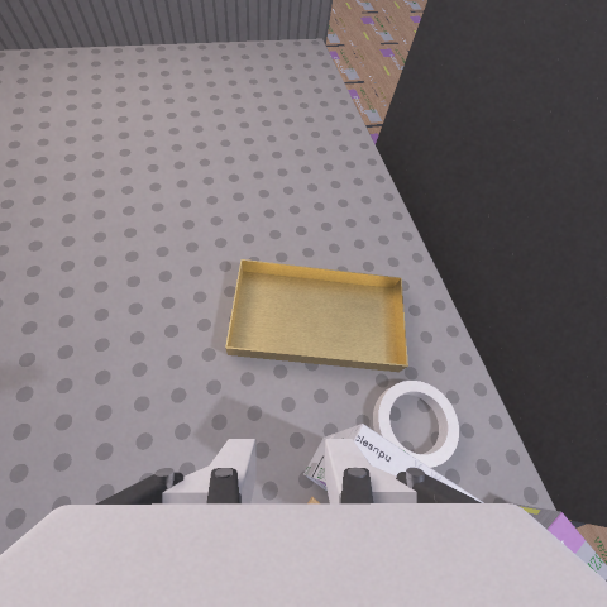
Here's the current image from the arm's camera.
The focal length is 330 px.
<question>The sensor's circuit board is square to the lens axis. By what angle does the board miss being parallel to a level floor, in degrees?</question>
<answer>26°.</answer>
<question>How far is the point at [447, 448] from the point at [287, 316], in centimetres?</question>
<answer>27 cm.</answer>
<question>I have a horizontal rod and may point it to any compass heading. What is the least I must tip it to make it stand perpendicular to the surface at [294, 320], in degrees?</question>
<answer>90°.</answer>
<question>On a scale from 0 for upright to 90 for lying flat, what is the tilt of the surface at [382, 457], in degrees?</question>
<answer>90°.</answer>
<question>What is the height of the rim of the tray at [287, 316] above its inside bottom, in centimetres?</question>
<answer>3 cm.</answer>
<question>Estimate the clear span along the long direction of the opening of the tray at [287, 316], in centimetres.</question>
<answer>24 cm.</answer>
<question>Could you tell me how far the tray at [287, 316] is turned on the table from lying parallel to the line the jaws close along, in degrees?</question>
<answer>4°.</answer>
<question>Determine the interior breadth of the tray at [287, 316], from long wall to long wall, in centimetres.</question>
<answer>13 cm.</answer>
